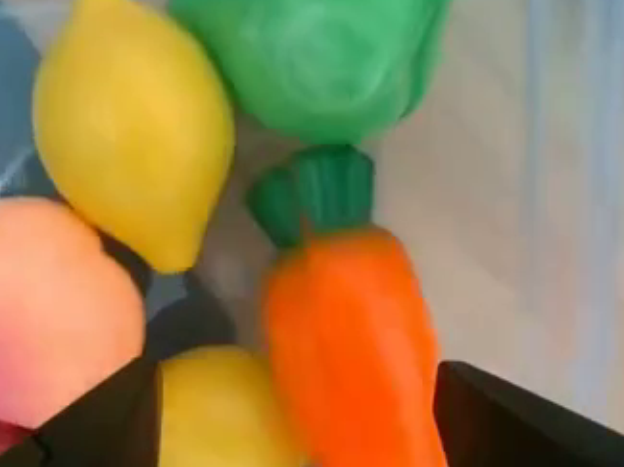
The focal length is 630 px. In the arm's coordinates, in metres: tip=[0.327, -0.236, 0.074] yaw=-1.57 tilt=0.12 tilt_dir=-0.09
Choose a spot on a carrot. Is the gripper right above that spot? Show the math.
Carrot: pixel (346, 316)
Where the gripper would land: (279, 329)
Gap right in the picture ~ 0.014 m
Gap up in the picture ~ 0.004 m
Picture right, in the arm's axes = (cos(yaw), sin(yaw)) = (cos(-1.57), sin(-1.57)) = (0.001, -1.000)
Picture up, in the arm's axes = (-sin(yaw), cos(yaw)) = (1.000, 0.001)
Move = gap right * picture right + gap up * picture up = 0.014 * (0.001, -1.000) + 0.004 * (1.000, 0.001) = (0.004, -0.014) m
New position = tip + move = (0.327, -0.236) + (0.004, -0.014) = (0.331, -0.250) m
Length of the move = sqrt(0.004**2 + (-0.014)**2) = 0.015 m
Lined up (within 0.02 m)? 0.015 < 0.02, so yes
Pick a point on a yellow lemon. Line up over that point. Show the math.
Yellow lemon: pixel (133, 118)
Where the gripper would land: (279, 329)
Gap right in the picture ~ -0.030 m
Gap up in the picture ~ 0.045 m
Picture right, in the arm's axes = (cos(yaw), sin(yaw)) = (cos(-1.57), sin(-1.57)) = (0.001, -1.000)
Picture up, in the arm's axes = (-sin(yaw), cos(yaw)) = (1.000, 0.001)
Move = gap right * picture right + gap up * picture up = -0.030 * (0.001, -1.000) + 0.045 * (1.000, 0.001) = (0.045, 0.030) m
New position = tip + move = (0.327, -0.236) + (0.045, 0.030) = (0.372, -0.206) m
Length of the move = sqrt(0.045**2 + 0.030**2) = 0.054 m
Lined up before the move (within 0.02 m)? 0.054 >= 0.02, so no
